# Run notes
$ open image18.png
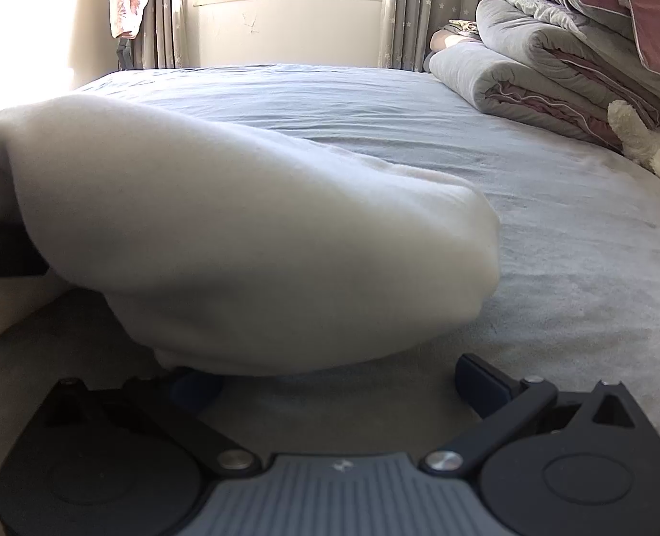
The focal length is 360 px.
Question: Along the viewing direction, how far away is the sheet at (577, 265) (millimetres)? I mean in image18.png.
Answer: about 204 mm

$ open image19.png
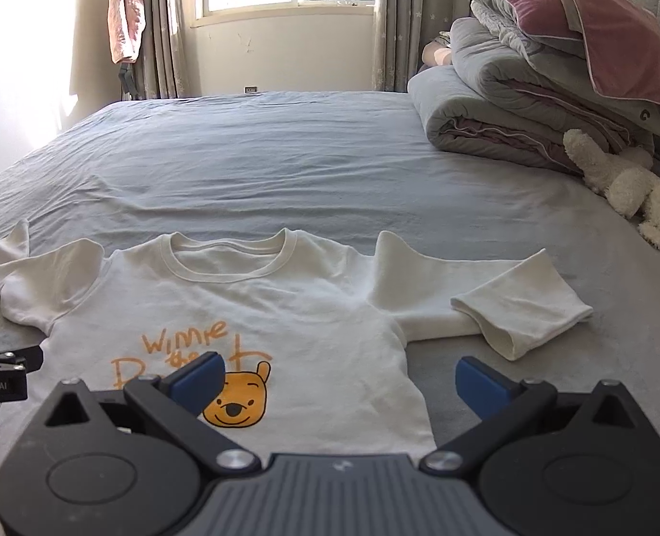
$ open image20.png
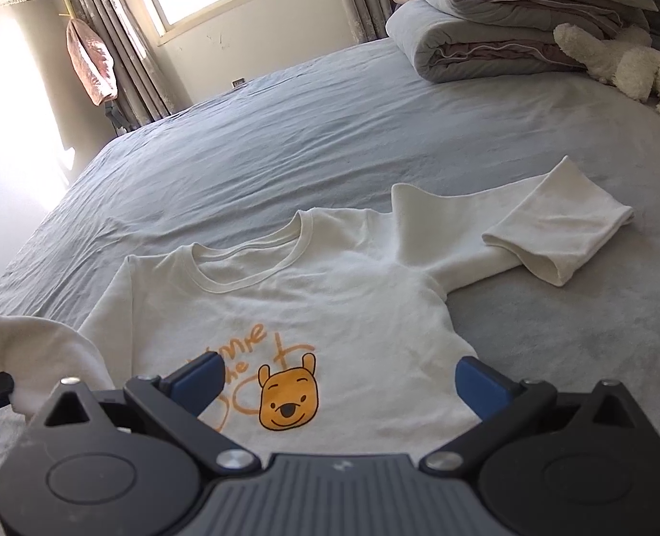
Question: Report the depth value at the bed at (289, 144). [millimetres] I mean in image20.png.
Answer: about 598 mm

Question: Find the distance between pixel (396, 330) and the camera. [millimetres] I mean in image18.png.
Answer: about 100 mm

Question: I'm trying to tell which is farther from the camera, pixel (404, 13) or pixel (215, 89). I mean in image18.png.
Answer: pixel (404, 13)

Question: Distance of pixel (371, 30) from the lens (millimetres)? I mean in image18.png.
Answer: about 1980 mm

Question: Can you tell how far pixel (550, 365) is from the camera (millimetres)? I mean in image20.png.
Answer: about 191 mm

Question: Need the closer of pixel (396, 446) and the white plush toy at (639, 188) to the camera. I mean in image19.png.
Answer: pixel (396, 446)

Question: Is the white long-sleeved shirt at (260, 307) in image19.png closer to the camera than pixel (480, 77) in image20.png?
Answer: yep

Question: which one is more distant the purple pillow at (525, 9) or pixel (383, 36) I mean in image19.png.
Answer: pixel (383, 36)

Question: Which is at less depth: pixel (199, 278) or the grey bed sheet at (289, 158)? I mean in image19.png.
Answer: pixel (199, 278)

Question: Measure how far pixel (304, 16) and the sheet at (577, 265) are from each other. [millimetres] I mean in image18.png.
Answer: about 2447 mm

